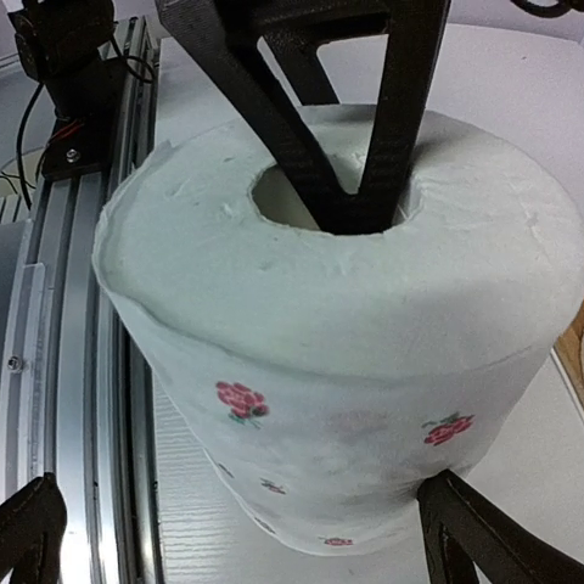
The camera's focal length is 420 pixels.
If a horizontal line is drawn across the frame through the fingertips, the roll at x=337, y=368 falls above it.
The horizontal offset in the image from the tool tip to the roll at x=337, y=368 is 1.3cm to the right.
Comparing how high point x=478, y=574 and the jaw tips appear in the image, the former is lower.
